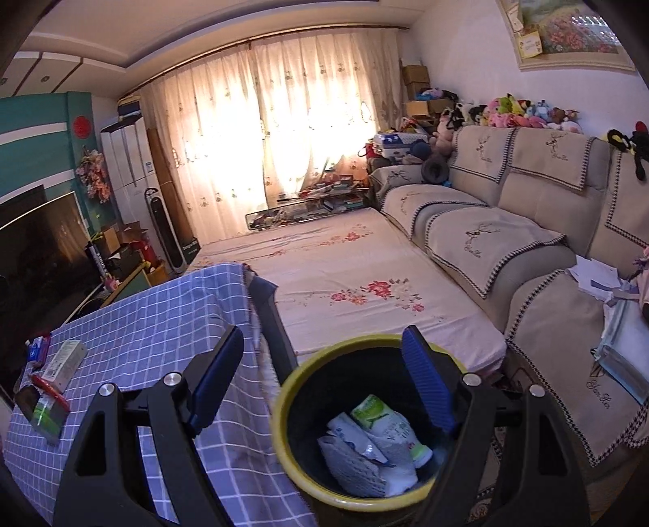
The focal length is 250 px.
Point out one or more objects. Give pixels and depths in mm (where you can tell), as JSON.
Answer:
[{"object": "green-and-white packet", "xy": [385, 417], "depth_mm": 313}, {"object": "beige sofa", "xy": [506, 226], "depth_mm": 886}, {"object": "white-and-blue pouch", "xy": [348, 439], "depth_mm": 294}, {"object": "floral mat", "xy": [345, 276], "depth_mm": 1378}, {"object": "green pack", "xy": [46, 413]}, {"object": "white box", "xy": [65, 358]}]

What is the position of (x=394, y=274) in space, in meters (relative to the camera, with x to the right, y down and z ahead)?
(0.385, 0.050, 1.291)

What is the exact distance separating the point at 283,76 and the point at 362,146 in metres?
1.187

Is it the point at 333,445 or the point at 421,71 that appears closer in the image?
the point at 333,445

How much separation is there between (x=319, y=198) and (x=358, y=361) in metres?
2.263

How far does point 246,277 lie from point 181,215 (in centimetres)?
256.5

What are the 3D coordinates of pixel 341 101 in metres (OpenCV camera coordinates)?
(0.206, -1.748, 2.254)

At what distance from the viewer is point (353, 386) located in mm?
337

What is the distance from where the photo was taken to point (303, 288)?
1339 millimetres

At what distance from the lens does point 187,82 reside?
1.896m

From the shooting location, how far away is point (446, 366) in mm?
79

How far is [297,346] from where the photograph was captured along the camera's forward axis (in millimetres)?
961

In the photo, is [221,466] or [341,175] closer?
[221,466]

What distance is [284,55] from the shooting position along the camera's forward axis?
6.330 ft

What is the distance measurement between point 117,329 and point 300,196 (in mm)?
2391

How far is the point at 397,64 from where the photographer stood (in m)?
1.996

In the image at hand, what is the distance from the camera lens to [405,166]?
188.3 cm
